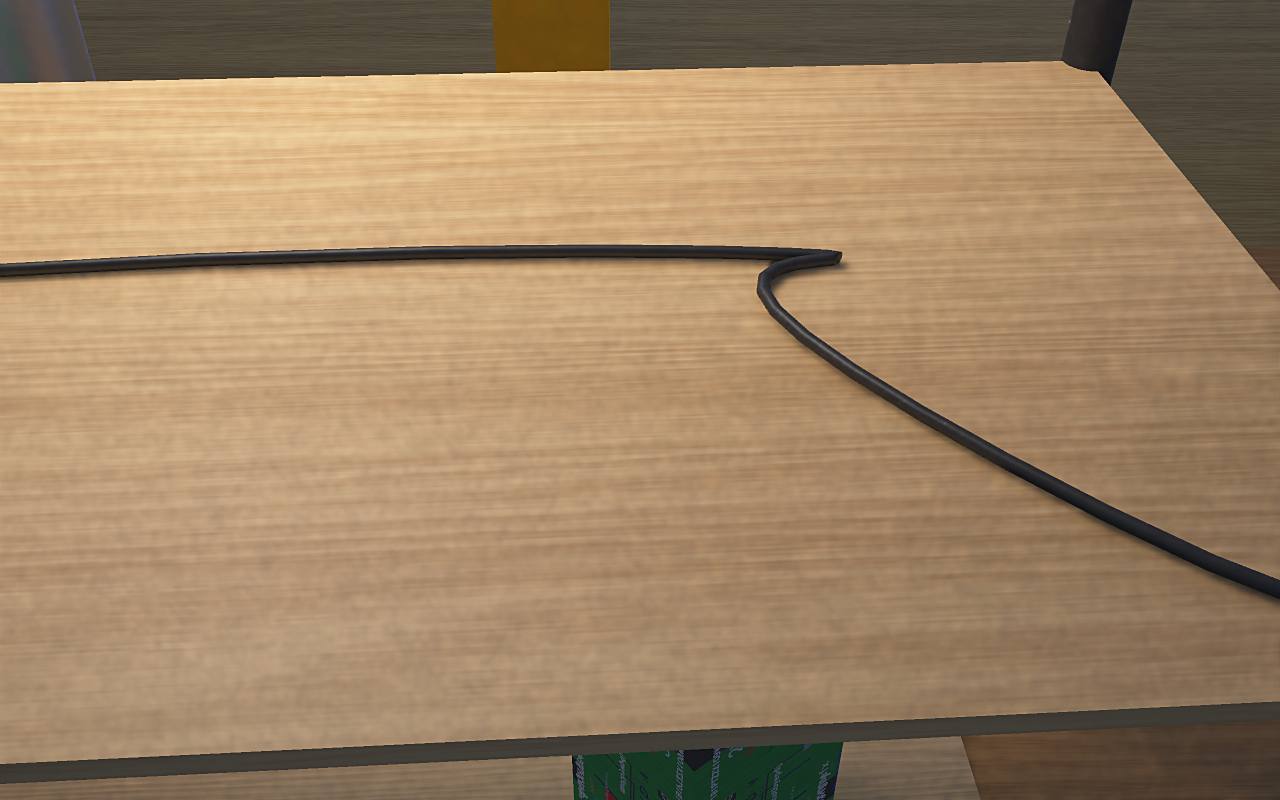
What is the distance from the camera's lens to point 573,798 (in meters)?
0.519

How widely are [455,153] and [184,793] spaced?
32.8 cm

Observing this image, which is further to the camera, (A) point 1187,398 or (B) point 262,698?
(A) point 1187,398

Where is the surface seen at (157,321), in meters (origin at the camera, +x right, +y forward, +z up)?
(-0.107, 0.275, 0.017)

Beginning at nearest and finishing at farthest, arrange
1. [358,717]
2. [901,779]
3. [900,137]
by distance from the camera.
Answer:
[358,717] → [900,137] → [901,779]

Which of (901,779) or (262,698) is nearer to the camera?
(262,698)

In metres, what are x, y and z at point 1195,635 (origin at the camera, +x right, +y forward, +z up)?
(0.093, 0.206, -0.039)

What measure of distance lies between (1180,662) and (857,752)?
1.159 ft

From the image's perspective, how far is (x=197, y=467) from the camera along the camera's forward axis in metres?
0.238

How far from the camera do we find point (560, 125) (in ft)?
1.150

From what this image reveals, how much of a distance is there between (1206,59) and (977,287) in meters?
3.021

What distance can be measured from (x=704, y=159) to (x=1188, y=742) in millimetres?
379

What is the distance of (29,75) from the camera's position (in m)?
0.482

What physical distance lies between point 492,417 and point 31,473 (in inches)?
3.47

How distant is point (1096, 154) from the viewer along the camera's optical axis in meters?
0.339

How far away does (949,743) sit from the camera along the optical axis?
0.541 meters

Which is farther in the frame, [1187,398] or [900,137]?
[900,137]

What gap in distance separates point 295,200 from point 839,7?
120.34 inches

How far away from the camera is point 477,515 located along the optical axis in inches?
8.97

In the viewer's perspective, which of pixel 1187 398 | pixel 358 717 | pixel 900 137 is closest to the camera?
pixel 358 717

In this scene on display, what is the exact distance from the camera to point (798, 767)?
444mm

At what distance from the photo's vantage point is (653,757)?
0.413m

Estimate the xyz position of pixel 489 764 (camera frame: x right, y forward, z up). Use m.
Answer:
(-0.065, 0.532, -0.157)
